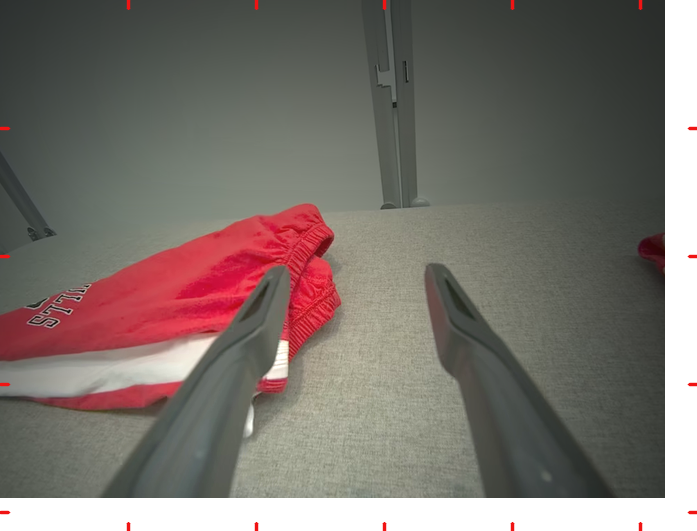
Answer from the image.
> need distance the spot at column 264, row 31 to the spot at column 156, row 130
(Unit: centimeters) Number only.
33.1
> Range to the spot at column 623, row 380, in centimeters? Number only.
18.5
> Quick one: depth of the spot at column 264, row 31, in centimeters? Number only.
60.6
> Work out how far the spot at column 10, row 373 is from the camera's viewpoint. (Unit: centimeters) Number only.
26.5
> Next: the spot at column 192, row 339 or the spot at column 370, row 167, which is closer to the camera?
spot at column 192, row 339
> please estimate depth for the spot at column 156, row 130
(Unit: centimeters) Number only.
75.5
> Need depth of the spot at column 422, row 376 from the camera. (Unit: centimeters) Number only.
21.1
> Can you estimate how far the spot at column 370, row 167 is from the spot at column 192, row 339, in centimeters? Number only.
55.9
